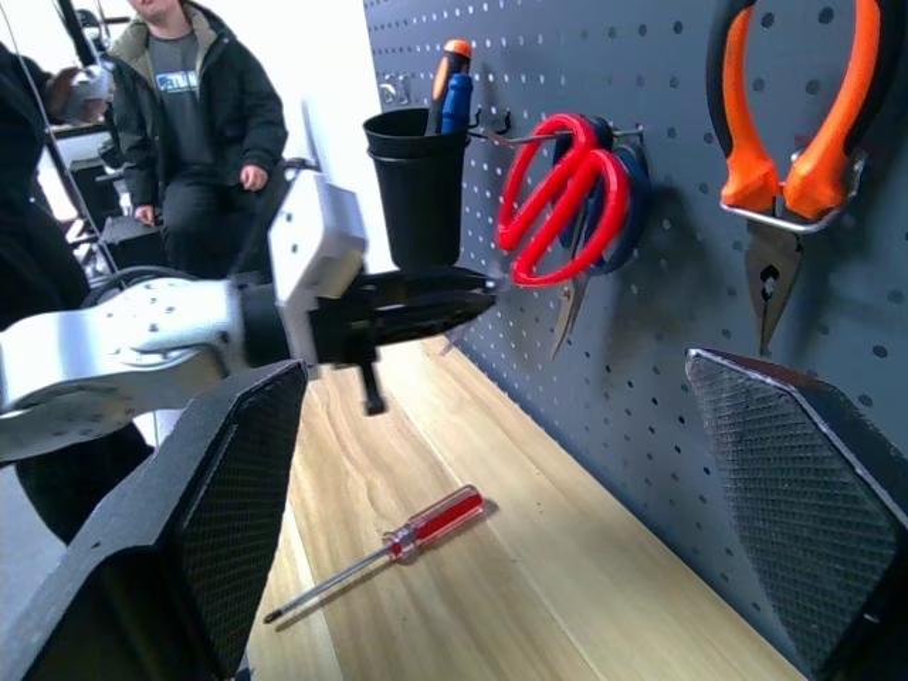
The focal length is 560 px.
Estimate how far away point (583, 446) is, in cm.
50.7
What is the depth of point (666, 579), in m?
0.381
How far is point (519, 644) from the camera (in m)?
0.361
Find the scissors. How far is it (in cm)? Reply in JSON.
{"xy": [588, 163], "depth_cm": 28.2}
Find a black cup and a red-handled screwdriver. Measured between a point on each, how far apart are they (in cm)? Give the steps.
Black cup: at (417, 166), depth ~ 42.6 cm
Red-handled screwdriver: at (458, 507), depth ~ 45.6 cm
Offset in the image plane ~ 27.1 cm
Depth offset = 45.6 - 42.6 = 3.0 cm
Total distance = sqrt(offset in the image plane**2 + depth offset**2) = sqrt(27.1**2 + 3.0**2) = 27.3 cm
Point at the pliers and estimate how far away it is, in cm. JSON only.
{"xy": [812, 190], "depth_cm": 20.5}
